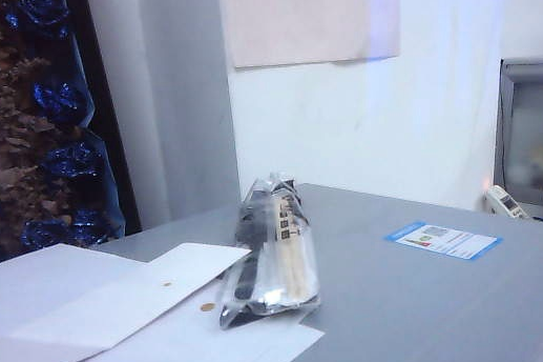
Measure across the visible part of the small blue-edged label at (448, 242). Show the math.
Physical size ≈ 6.4 cm
Opposite edges: (397, 232), (489, 250)
Size in pixels = √((489 − 397)² + (250 − 232)²) = 94 px
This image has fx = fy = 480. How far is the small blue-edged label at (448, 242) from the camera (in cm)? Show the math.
Depth = focal length × physical size ÷ size in pixels = 480 × 6.4 ÷ 94 = 32.7 cm
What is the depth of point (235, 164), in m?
0.536
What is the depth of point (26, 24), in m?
0.454
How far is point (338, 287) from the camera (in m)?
0.255
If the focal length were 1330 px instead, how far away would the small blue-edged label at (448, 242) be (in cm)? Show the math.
Depth = focal length × physical size ÷ size in pixels = 1330 × 6.4 ÷ 94 = 90.6 cm
